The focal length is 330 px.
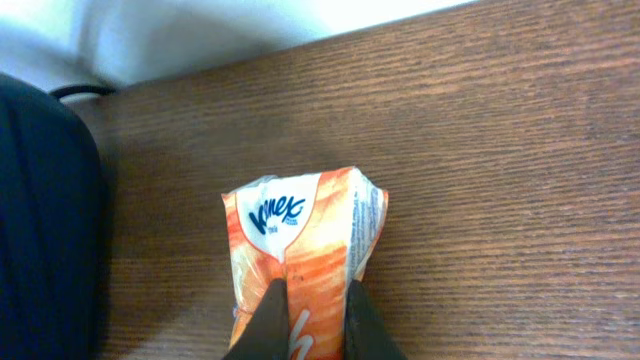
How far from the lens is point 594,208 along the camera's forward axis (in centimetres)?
9.0

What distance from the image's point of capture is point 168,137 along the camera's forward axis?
0.148 metres

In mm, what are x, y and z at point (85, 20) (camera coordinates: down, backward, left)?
(-67, -136, 98)

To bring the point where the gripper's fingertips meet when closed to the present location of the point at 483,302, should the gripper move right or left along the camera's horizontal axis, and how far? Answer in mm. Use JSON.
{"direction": "right", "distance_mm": 49}

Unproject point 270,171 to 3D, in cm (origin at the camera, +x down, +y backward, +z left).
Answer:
(-0.3, -12.7, 1.8)

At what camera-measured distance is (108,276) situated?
0.463 feet

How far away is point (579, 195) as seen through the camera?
0.092m

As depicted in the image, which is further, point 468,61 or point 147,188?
point 147,188

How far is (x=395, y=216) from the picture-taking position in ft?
0.353

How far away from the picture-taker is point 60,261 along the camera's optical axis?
0.121 metres

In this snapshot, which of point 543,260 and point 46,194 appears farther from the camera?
point 46,194

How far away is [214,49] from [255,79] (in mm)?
25

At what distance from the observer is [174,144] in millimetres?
146

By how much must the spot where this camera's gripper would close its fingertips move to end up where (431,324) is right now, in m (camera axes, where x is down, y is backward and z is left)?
(0.009, -0.002, -0.035)

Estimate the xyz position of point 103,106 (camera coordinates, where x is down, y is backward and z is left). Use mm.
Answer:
(-38, -168, 112)

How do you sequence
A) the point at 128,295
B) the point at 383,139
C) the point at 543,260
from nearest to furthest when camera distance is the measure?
the point at 543,260, the point at 383,139, the point at 128,295

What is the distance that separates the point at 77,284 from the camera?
0.126m

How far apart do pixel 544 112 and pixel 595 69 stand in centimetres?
1.9

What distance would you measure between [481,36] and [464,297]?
0.286ft

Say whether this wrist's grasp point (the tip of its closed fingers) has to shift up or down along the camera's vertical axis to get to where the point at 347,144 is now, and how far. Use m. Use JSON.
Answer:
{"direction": "up", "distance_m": 0.047}

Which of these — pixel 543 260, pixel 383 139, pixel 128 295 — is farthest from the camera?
pixel 128 295

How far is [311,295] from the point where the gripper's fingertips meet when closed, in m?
0.019

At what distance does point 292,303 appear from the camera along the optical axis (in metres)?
0.078

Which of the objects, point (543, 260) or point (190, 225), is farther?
point (190, 225)

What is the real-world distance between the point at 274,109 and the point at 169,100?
0.057m

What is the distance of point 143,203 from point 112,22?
78 mm

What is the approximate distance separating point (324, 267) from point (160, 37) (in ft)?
0.413
